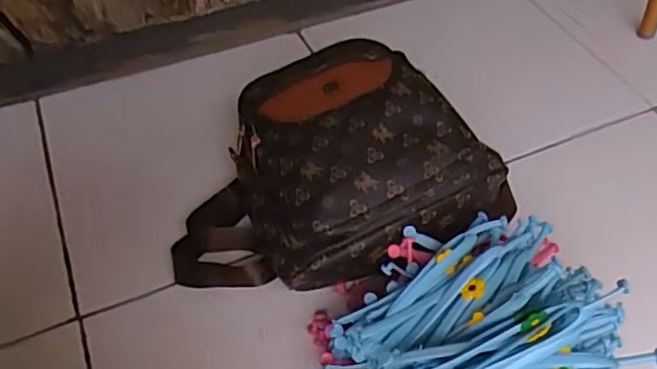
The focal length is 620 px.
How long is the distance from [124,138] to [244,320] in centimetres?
39.4

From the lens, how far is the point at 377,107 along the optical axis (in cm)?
64.3

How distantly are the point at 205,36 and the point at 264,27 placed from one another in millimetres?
89

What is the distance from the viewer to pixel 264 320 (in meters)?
0.667

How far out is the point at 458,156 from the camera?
0.619m

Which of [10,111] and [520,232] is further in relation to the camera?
[10,111]

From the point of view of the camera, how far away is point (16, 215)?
0.878 metres

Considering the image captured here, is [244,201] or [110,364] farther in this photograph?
[244,201]

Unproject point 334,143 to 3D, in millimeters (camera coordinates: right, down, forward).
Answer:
(8, -41, 633)

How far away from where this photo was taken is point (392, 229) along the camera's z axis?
0.618 meters

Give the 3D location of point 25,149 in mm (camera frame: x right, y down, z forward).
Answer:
(-408, -46, 890)

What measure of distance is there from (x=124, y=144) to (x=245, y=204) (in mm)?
262

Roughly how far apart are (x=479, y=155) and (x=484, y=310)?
0.170 metres

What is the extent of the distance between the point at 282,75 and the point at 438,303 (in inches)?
13.42

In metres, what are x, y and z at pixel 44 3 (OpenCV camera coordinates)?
(-0.361, -0.231, 0.842)

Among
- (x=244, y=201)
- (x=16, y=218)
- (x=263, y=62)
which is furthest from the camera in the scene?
(x=263, y=62)

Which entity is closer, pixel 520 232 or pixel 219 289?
pixel 520 232

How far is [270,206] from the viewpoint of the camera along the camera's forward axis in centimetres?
65.4

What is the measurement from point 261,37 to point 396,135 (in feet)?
1.361

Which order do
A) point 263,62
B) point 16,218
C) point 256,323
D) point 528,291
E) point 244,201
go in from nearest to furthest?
1. point 528,291
2. point 256,323
3. point 244,201
4. point 16,218
5. point 263,62

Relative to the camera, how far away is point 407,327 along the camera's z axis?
0.539m

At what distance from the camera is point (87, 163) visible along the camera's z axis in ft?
3.026

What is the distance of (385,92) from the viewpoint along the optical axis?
65.2 cm
